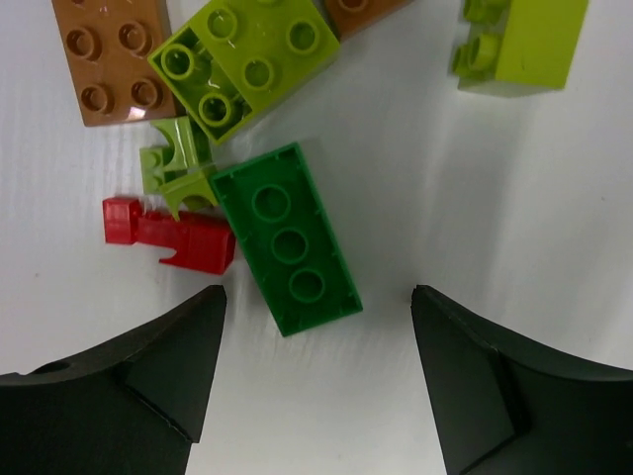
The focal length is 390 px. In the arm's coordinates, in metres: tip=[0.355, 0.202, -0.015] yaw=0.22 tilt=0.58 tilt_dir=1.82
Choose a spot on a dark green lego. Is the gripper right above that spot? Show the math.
Dark green lego: at (287, 237)
Going straight down, the gripper lands at: (316, 298)
Offset right in the image ≈ -0.010 m
Offset up in the image ≈ 0.026 m
Image right, in the arm's axes = (cos(yaw), sin(yaw)) = (cos(0.22), sin(0.22)) = (0.976, 0.218)
Image up, in the arm's axes = (-sin(yaw), cos(yaw)) = (-0.218, 0.976)
Move = offset right × image right + offset up × image up = -0.010 × (0.976, 0.218) + 0.026 × (-0.218, 0.976) = (-0.015, 0.023) m
Goal = tip + move = (0.355, 0.202) + (-0.015, 0.023) = (0.340, 0.225) m
Distance to move = √((-0.015)² + 0.023²) = 0.027 m
Lined up (within 0.02 m)? 0.027 ≥ 0.02, so no
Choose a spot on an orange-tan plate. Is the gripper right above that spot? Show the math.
Orange-tan plate: at (109, 59)
Going straight down, the gripper lands at: (316, 298)
Offset right in the image ≈ -0.063 m
Offset up in the image ≈ 0.084 m
Image right, in the arm's axes = (cos(yaw), sin(yaw)) = (cos(0.22), sin(0.22)) = (0.976, 0.218)
Image up, in the arm's axes = (-sin(yaw), cos(yaw)) = (-0.218, 0.976)
Move = offset right × image right + offset up × image up = -0.063 × (0.976, 0.218) + 0.084 × (-0.218, 0.976) = (-0.080, 0.068) m
Goal = tip + move = (0.355, 0.202) + (-0.080, 0.068) = (0.275, 0.270) m
Distance to move = √((-0.080)² + 0.068²) = 0.105 m
Lined up (within 0.02 m)? 0.105 ≥ 0.02, so no
